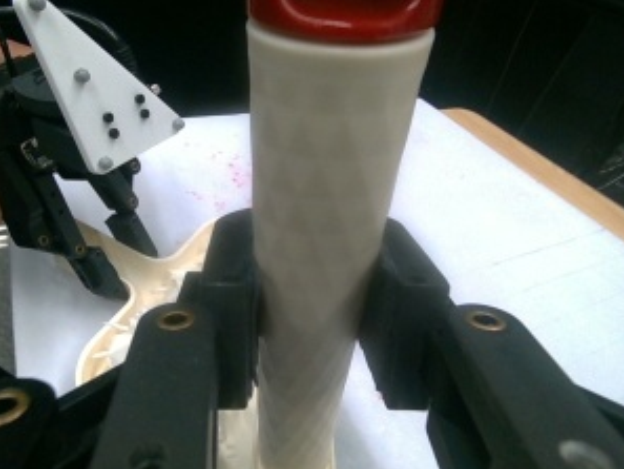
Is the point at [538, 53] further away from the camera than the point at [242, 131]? Yes
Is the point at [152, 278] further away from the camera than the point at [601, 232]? No
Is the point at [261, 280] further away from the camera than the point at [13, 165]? No
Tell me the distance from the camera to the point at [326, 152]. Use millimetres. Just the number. 68
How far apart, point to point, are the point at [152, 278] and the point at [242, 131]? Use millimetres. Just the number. 227
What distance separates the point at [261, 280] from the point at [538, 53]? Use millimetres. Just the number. 1430
